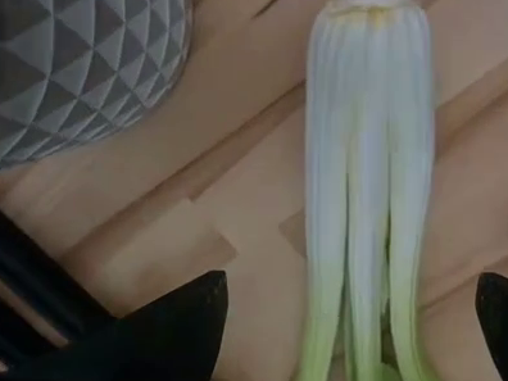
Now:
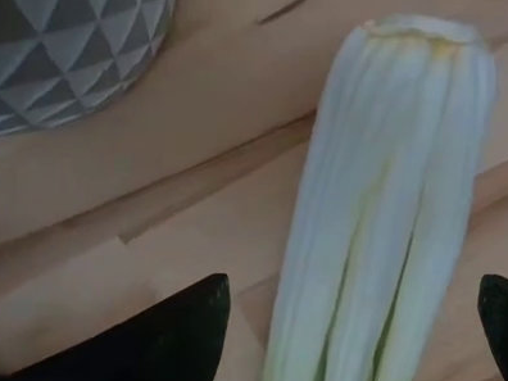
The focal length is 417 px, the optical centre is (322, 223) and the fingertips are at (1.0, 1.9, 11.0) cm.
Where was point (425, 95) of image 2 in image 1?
[372, 56]
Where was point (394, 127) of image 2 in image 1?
[356, 83]
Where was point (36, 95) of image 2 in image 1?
[119, 108]
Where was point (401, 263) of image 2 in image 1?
[387, 183]
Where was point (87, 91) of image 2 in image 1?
[148, 96]
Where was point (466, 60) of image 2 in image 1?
[399, 20]
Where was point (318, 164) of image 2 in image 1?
[312, 124]
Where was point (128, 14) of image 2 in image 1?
[163, 40]
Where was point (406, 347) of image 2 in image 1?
[406, 243]
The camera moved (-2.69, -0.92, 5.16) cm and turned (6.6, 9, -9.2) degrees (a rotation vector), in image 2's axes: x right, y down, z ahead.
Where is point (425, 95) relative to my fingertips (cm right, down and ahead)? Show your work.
In image 1: (372, 56)
Lens distortion: small
Without the rotation = (372, 56) rotated by (-6.6, -9, 9.2) degrees = (327, 115)
Disparity in x = 327 − 425 = -98 px
Pixels from centre = 327 − 322 = 5 px
Depth = (focal length × move right − pixels from centre × move ahead) ÷ disparity = (417 × (-2.69) − 5 × 5.16) ÷ (-98) = (-1121.73 − 25.8) ÷ (-98) = -1147.53 ÷ (-98) = 11.7 cm
Right of the camera = (x − centre x) × depth ÷ focal length = (425 − 322) × 11.7 ÷ 417 = 2.9 cm
Down from the camera = (y − centre y) × depth ÷ focal length = (95 − 223) × 11.7 ÷ 417 = -3.6 cm
Offset = (right, down, depth) − fingertips = (2.9, -3.6, 11.7) − (1.0, 1.9, 11.0) = (1.9, -5.5, 0.7) cm
Between the fingers? no
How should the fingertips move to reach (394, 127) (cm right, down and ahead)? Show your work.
In image 1: (356, 83)
Lens distortion: small
Without the rotation = (356, 83) rotated by (-6.6, -9, 9.2) degrees = (308, 137)
Disparity in x = 308 − 394 = -86 px
Pixels from centre = 308 − 322 = -14 px
Depth = (focal length × move right − pixels from centre × move ahead) ÷ disparity = (417 × (-2.69) − (-14) × 5.16) ÷ (-86) = (-1121.73 − (-72.24)) ÷ (-86) = -1049.49 ÷ (-86) = 12.2 cm
Right of the camera = (x − centre x) × depth ÷ focal length = (394 − 322) × 12.2 ÷ 417 = 2.1 cm
Down from the camera = (y − centre y) × depth ÷ focal length = (127 − 223) × 12.2 ÷ 417 = -2.8 cm
Offset = (right, down, depth) − fingertips = (2.1, -2.8, 12.2) − (1.0, 1.9, 11.0) = (1.1, -4.7, 1.2) cm
Between the fingers? no
